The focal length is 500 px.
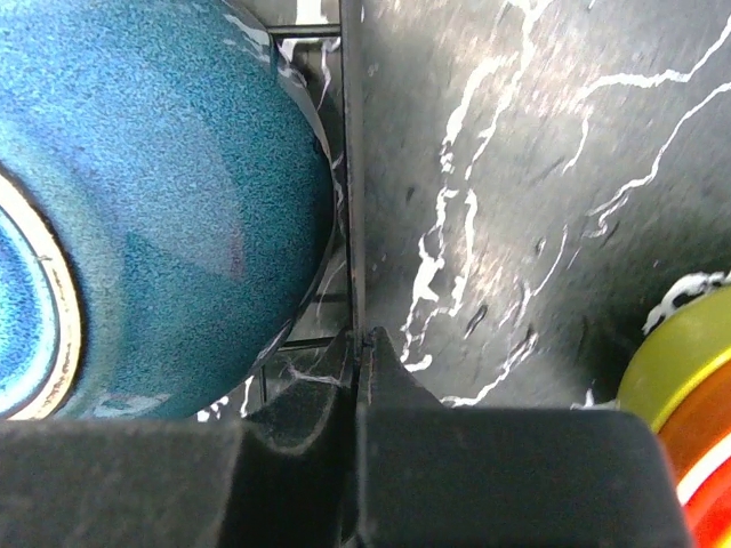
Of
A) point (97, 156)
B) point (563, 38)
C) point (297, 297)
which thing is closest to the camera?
point (97, 156)

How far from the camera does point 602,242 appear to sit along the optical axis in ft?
0.54

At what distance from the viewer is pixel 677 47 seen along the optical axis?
0.461 ft

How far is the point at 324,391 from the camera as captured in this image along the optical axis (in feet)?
0.31

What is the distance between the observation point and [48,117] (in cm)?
7.9

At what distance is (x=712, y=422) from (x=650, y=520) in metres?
0.10

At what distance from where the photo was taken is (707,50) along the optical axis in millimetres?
140

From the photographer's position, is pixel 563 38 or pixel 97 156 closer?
pixel 97 156

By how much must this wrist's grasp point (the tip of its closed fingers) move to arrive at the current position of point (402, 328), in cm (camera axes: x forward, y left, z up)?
(3.2, -1.5, -0.1)

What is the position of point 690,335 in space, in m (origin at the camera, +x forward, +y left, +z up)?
(0.139, -0.095, -0.018)

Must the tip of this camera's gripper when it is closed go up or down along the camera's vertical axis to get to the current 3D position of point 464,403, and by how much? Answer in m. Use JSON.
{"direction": "down", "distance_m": 0.032}

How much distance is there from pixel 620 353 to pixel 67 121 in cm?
18.2

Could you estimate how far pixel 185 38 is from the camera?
91 mm

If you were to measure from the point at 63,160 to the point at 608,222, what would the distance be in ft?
0.50

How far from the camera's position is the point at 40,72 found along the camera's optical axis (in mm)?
79

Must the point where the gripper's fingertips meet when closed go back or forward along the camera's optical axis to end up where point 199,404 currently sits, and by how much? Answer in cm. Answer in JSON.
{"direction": "back", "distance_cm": 3.7}

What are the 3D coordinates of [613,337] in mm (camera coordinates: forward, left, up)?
(177, -92, -23)

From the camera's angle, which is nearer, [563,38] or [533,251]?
[563,38]

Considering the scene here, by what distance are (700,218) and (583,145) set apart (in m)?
0.05

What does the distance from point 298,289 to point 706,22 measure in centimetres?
13.8

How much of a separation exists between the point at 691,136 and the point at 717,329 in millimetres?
61

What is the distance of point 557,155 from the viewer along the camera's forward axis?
154mm

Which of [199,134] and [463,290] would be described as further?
[463,290]

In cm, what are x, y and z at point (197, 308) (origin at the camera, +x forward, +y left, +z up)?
(9.7, 3.2, -0.7)

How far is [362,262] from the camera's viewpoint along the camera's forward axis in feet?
0.54

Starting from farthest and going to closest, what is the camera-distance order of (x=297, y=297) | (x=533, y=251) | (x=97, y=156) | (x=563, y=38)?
(x=533, y=251)
(x=563, y=38)
(x=297, y=297)
(x=97, y=156)

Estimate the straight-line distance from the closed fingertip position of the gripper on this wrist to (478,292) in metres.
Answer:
0.05
